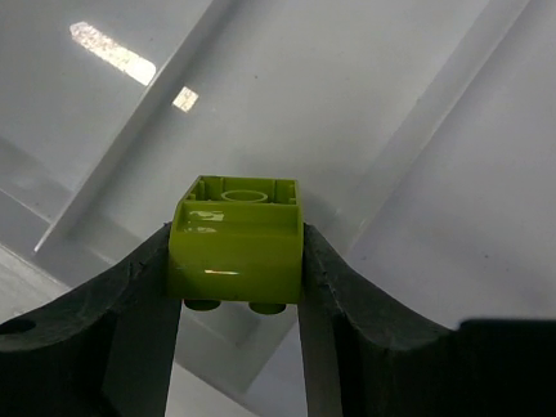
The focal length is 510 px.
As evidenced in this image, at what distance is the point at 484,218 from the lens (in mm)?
198

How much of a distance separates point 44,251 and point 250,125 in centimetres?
8.2

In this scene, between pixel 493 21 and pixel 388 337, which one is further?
pixel 493 21

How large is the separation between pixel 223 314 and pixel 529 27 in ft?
0.519

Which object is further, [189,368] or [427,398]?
[189,368]

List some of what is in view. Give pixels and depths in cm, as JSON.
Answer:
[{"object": "lime brick", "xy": [237, 245], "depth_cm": 12.5}]

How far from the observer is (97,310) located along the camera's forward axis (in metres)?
0.084

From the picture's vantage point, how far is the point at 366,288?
97 millimetres

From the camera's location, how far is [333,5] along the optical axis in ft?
0.592

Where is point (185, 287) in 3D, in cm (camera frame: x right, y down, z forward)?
(-2.3, 1.9, 12.4)

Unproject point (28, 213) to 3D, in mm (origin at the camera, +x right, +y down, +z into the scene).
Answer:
(-91, 2, 181)

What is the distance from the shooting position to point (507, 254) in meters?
0.201

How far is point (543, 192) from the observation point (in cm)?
19.9

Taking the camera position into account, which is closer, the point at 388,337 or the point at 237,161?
the point at 388,337

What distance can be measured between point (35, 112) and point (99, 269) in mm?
61

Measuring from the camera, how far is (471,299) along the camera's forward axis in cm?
20.3

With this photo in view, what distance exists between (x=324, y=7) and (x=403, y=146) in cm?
5.9

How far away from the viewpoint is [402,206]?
19.4cm
